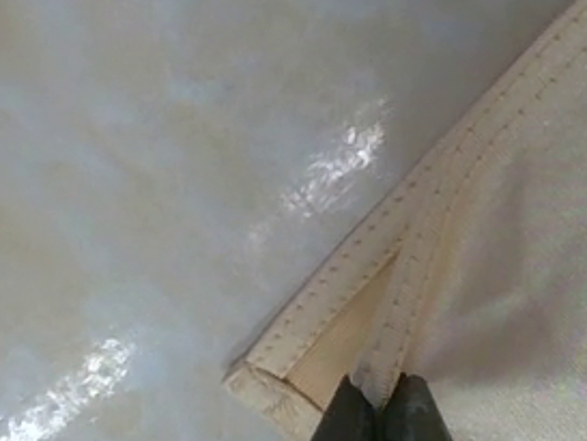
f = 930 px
Query: the depth at the surface at [259, 353]? Measure in centimetres.
Result: 16.9 centimetres.
Query: does the surface at [502, 39] exceed 10 centimetres in distance from the camera
Result: Yes.
Query: Work out how far the surface at [183, 127] is from the camera's viewpoint. Measure in centimetres.
Result: 15.6 centimetres.
Query: Distance between the surface at [259, 353] and the surface at [299, 147] please
Measure in centimetres.
Result: 4.0 centimetres.
